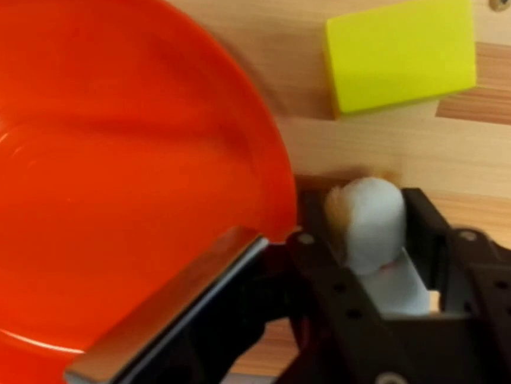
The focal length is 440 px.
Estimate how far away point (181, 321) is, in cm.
9.2
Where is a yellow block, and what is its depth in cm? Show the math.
Location: (403, 53)
Edges: (327, 68), (474, 39)
Span in the image = √((474 - 327)² + (68 - 39)²) = 150 px
Real span ≈ 4.3 cm
Distance = focal length · real span / span in the image = 440 · 4.3 / 150 = 12.6 cm
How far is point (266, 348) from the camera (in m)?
0.203
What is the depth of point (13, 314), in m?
0.197
